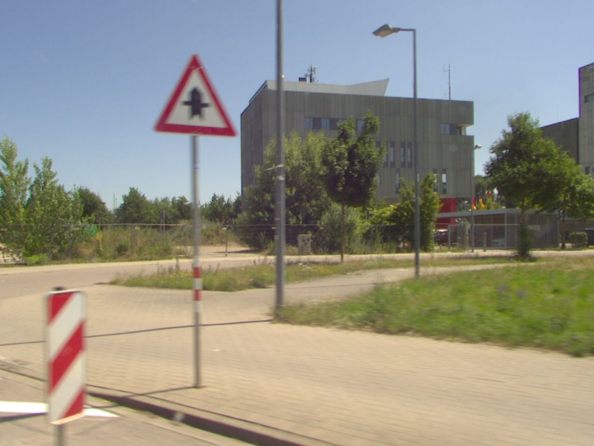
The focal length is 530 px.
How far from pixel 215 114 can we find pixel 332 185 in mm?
17872

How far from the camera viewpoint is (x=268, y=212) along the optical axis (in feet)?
127

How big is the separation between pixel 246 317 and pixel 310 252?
88.4ft

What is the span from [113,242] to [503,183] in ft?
71.7

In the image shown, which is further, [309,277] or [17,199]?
[17,199]

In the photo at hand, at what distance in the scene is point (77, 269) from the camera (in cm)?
2309

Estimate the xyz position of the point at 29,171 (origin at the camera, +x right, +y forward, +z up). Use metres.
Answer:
(-14.29, 27.09, 2.63)

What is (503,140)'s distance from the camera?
90.8 feet

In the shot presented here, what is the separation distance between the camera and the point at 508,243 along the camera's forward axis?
154ft

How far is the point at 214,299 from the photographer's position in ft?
37.8

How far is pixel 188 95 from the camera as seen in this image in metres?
4.71

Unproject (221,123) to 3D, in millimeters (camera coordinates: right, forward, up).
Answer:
(-714, 4886, 899)

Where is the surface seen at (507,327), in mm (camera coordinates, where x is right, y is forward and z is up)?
(2757, 7165, -1331)

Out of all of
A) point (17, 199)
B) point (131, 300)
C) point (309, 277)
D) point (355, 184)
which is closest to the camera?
point (131, 300)

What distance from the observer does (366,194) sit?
22907 mm

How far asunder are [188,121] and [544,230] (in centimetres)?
4880

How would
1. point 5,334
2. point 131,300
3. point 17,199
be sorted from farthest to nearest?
point 17,199 → point 131,300 → point 5,334

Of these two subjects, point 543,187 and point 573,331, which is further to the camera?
point 543,187

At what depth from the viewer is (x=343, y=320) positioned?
26.5ft

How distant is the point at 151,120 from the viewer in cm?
458

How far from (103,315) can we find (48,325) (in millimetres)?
1059

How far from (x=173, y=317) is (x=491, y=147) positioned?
77.1 ft

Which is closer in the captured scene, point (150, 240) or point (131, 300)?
point (131, 300)
